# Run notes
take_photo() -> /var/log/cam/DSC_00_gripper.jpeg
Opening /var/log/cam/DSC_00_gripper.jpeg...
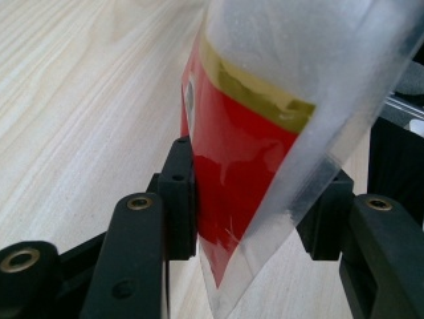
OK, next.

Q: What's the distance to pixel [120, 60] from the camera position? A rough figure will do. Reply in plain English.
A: Along the camera's viewing axis, pixel [120, 60] is 25 cm out.
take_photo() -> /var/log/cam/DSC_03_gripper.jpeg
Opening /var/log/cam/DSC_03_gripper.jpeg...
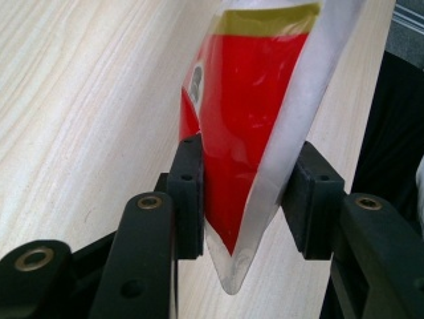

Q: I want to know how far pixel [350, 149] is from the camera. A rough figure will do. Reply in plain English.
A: Looking through the camera, pixel [350, 149] is about 24 cm away.
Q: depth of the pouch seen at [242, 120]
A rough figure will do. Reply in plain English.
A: From the look of it, the pouch seen at [242, 120] is 8 cm from the camera.
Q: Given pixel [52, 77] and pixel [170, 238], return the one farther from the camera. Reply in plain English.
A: Measured from the camera, the farther of pixel [52, 77] and pixel [170, 238] is pixel [52, 77].
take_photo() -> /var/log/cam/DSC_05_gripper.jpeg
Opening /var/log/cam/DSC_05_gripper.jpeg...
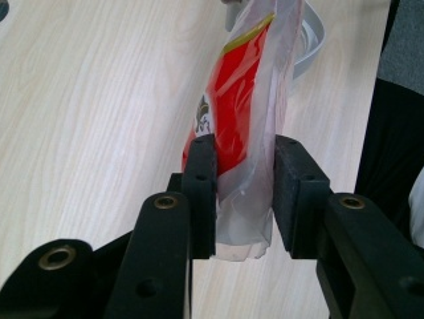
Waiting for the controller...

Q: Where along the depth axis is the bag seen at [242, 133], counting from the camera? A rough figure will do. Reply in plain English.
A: The camera depth at the bag seen at [242, 133] is 10 cm.
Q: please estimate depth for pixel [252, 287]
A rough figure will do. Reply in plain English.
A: Seen from the camera, pixel [252, 287] lies at a depth of 31 cm.
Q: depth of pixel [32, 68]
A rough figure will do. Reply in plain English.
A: From where the picture was taken, pixel [32, 68] is about 38 cm away.
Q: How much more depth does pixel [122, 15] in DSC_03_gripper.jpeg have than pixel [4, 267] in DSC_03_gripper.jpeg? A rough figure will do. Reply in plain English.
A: Subtracting the depth of pixel [4, 267] in DSC_03_gripper.jpeg from that of pixel [122, 15] in DSC_03_gripper.jpeg gives 19 cm.
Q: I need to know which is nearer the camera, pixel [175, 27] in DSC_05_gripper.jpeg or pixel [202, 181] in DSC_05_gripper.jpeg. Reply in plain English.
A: Looking at pixel [175, 27] in DSC_05_gripper.jpeg and pixel [202, 181] in DSC_05_gripper.jpeg, the camera sits closer to pixel [202, 181] in DSC_05_gripper.jpeg.
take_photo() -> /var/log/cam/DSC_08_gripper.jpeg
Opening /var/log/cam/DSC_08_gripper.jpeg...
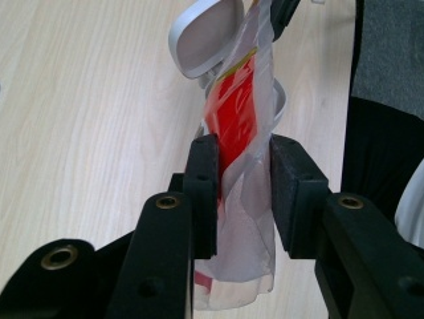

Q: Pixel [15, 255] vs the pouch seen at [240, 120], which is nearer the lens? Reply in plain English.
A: For pixel [15, 255] versus the pouch seen at [240, 120], closer to the camera is the pouch seen at [240, 120].
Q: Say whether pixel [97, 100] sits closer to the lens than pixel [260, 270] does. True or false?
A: false
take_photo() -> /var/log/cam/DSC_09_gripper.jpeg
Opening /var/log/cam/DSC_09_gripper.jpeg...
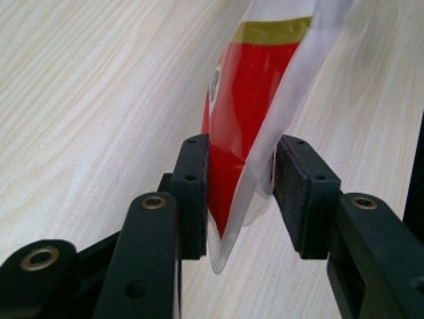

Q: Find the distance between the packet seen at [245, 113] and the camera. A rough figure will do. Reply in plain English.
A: Looking through the camera, the packet seen at [245, 113] is about 10 cm away.
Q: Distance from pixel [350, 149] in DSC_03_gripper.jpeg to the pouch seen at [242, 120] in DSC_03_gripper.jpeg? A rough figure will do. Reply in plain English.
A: The distance separating the pouch seen at [242, 120] in DSC_03_gripper.jpeg and pixel [350, 149] in DSC_03_gripper.jpeg is roughly 20 cm.
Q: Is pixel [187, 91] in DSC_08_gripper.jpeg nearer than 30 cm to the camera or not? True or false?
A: false
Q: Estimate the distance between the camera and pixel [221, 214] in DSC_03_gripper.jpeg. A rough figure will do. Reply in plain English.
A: The distance from the camera to pixel [221, 214] in DSC_03_gripper.jpeg is 9 cm.
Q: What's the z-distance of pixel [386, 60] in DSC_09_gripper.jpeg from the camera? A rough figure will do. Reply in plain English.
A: The distance from the camera to pixel [386, 60] in DSC_09_gripper.jpeg is 28 cm.
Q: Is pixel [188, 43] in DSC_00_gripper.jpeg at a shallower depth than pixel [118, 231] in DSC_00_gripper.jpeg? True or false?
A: false
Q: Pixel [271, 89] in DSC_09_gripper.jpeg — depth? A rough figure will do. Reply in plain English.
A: The distance from the camera to pixel [271, 89] in DSC_09_gripper.jpeg is 9 cm.
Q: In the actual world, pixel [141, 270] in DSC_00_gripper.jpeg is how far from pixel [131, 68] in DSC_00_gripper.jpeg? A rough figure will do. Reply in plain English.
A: The 3D distance between pixel [141, 270] in DSC_00_gripper.jpeg and pixel [131, 68] in DSC_00_gripper.jpeg comes to 22 cm.
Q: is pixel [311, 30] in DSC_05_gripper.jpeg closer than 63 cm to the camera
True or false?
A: true
